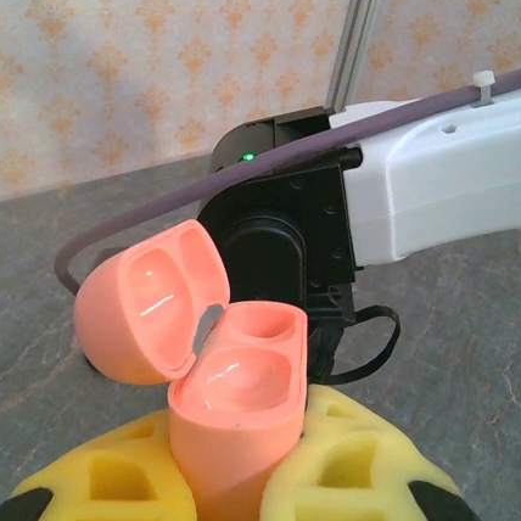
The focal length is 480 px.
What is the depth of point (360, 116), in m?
0.21
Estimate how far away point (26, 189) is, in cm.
65.3
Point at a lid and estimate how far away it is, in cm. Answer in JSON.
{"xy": [156, 275], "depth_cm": 8.3}
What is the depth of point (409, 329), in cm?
51.8
